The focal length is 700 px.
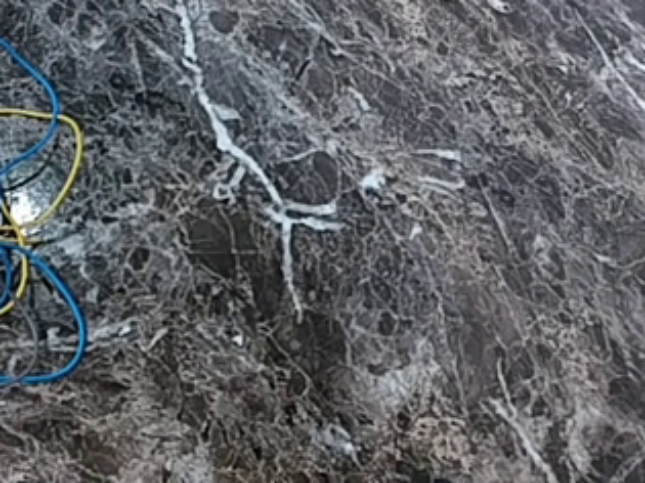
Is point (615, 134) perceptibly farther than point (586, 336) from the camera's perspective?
Yes

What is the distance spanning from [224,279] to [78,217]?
66mm

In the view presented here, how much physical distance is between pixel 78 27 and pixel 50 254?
0.412ft

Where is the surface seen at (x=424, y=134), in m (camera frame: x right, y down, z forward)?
(0.051, -0.052, 0.343)

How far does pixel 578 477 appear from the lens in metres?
0.28

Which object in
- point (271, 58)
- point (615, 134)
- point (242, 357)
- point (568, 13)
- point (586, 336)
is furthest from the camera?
point (568, 13)

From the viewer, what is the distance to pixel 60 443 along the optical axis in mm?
237

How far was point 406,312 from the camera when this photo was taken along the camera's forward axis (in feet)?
0.97

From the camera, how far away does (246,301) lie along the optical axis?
11.07 inches

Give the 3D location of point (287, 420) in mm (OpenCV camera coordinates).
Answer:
(-12, 69, 264)

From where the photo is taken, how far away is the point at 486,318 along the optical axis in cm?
30.5

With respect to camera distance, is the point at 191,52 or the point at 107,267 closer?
the point at 107,267

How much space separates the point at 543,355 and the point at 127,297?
7.12 inches

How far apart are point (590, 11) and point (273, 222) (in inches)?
10.88

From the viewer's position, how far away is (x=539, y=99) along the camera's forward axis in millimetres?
375

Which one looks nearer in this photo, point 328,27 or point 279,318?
point 279,318

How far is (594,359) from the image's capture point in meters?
0.31

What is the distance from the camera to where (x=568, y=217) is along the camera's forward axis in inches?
13.45

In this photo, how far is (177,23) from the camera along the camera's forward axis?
1.107 feet

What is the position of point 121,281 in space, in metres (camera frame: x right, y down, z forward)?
(-0.079, 0.017, 0.271)

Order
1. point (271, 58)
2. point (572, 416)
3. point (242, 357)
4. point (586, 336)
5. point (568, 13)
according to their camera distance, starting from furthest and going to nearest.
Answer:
point (568, 13), point (271, 58), point (586, 336), point (572, 416), point (242, 357)

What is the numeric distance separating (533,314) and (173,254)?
0.532ft

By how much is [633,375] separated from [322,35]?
0.23m
